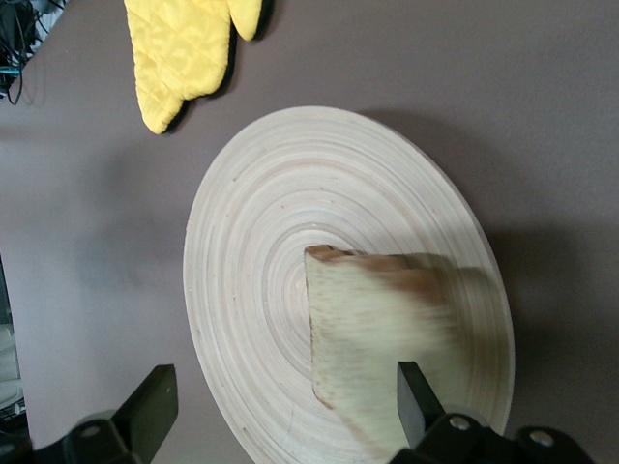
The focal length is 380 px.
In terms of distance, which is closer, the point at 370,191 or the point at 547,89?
the point at 547,89

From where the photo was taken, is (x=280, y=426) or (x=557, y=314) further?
(x=280, y=426)

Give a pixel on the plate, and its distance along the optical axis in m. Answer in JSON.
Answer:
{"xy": [251, 251], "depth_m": 0.343}

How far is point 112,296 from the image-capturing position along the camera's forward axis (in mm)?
621

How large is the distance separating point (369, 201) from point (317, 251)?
0.056 m

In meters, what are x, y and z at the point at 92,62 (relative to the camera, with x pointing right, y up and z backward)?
(-0.352, 0.274, -0.594)

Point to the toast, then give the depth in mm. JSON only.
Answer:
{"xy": [376, 329], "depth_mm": 233}

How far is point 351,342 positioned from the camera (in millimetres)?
246

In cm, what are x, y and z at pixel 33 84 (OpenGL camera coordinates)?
(-61.4, 32.8, -81.7)

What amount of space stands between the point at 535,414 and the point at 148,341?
49.9cm

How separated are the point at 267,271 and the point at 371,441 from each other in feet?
0.517

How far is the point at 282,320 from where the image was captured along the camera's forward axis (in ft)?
1.087

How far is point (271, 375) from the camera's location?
0.342 metres

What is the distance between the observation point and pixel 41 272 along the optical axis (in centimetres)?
91.4

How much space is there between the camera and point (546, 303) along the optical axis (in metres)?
0.210

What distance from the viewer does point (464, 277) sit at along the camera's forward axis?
8.23 inches

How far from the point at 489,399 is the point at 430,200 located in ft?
0.386

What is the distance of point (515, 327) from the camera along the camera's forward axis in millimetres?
222

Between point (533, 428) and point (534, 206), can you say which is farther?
point (534, 206)
